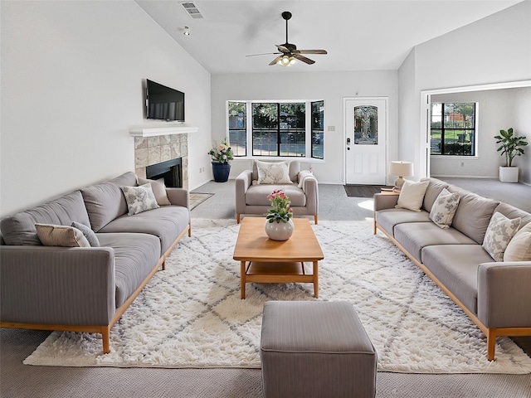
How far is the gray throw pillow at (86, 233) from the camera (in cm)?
299.2
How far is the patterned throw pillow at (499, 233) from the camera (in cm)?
297.7
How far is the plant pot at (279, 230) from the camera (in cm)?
365.6
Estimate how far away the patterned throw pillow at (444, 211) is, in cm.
396.5
